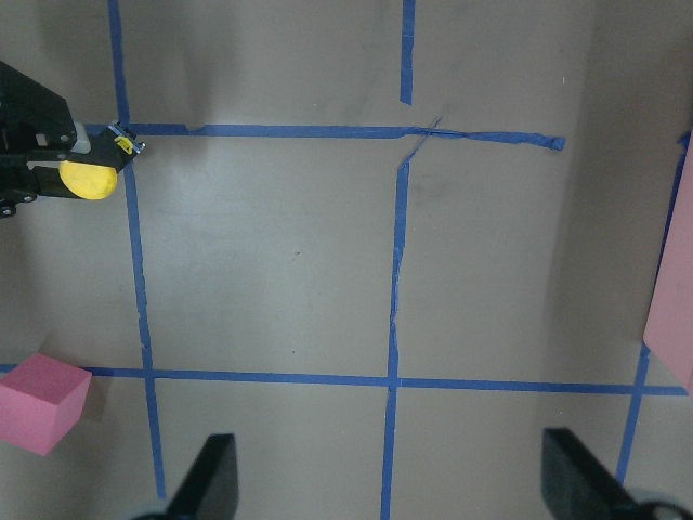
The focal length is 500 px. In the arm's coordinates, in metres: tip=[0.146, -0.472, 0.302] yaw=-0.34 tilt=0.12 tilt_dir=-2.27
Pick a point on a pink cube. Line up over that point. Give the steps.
Pink cube: pixel (44, 390)
Where the gripper would land: (377, 254)
Gap right in the picture ≈ -0.309 m
Gap up in the picture ≈ -0.117 m
Picture right, in the arm's axes = (cos(yaw), sin(yaw)) = (cos(-0.34), sin(-0.34)) = (0.943, -0.333)
Picture up, in the arm's axes = (-sin(yaw), cos(yaw)) = (0.333, 0.943)
Move = gap right * picture right + gap up * picture up = -0.309 * (0.943, -0.333) + (-0.117) * (0.333, 0.943) = (-0.330, -0.007) m
Target = tip + move = (0.146, -0.472) + (-0.330, -0.007) = (-0.184, -0.479) m
Length of the move = sqrt((-0.330)^2 + (-0.007)^2) = 0.330 m
Lined up to begin with (within 0.02 m)? 0.330 >= 0.02, so no
